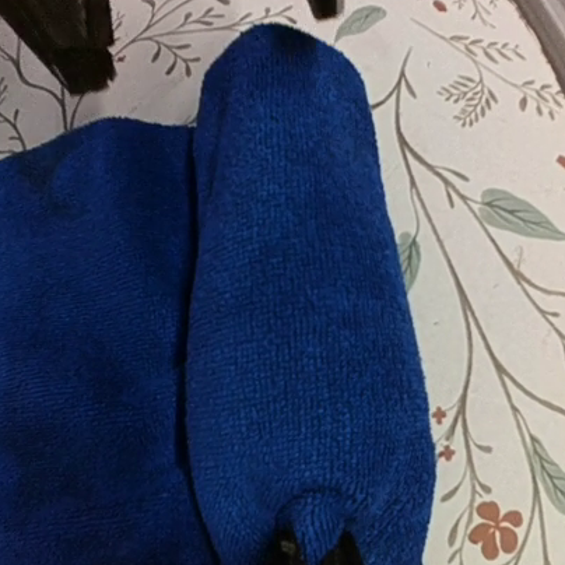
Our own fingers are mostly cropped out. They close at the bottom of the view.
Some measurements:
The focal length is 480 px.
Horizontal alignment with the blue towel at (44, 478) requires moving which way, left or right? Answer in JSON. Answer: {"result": "left"}
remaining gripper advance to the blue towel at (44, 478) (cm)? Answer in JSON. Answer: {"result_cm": 1.2}
